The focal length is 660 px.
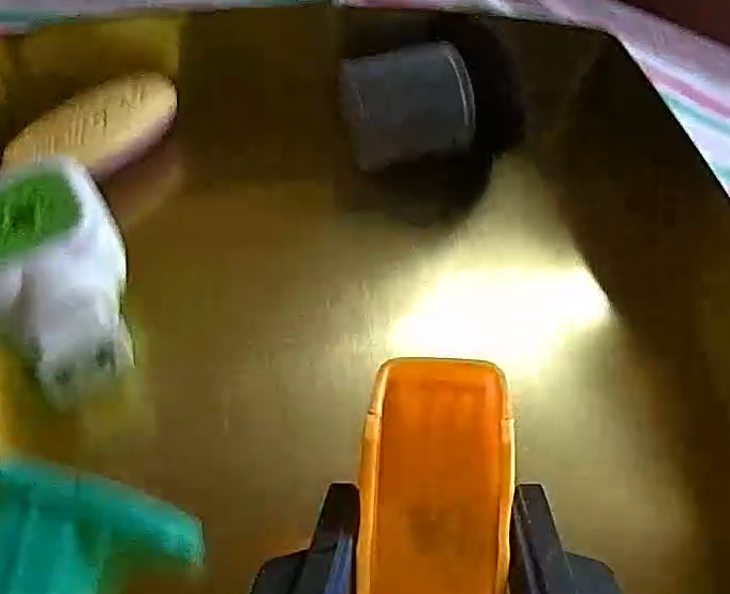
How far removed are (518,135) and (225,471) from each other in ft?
0.554

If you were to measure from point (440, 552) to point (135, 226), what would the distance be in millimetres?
183

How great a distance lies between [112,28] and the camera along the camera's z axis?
9.27 inches

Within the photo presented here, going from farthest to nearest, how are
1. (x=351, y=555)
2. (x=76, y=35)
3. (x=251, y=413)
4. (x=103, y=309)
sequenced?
1. (x=76, y=35)
2. (x=251, y=413)
3. (x=103, y=309)
4. (x=351, y=555)

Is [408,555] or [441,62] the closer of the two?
[408,555]

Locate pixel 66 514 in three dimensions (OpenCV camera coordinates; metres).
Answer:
(-0.070, 0.049, 0.136)

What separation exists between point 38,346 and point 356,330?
108mm

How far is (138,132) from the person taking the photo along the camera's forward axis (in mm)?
234

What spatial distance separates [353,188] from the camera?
26.4cm

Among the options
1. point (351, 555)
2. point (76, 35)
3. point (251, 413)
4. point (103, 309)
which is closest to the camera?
point (351, 555)

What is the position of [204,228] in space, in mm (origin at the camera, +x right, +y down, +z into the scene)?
(-61, -26, 242)

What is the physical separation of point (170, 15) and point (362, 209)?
0.368 ft

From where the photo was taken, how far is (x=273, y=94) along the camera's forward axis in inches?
11.01

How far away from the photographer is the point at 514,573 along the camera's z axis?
0.098 m

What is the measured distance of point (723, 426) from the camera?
8.74 inches

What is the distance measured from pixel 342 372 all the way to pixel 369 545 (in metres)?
0.117

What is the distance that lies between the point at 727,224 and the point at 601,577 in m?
0.175

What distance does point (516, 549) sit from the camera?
9.9 cm

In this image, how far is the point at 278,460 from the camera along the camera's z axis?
0.199 metres

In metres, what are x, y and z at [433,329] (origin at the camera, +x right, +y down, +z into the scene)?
(0.024, 0.012, 0.232)

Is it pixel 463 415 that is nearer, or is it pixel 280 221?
pixel 463 415

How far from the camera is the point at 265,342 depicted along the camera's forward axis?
0.220 metres

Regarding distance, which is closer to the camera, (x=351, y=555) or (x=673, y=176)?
(x=351, y=555)
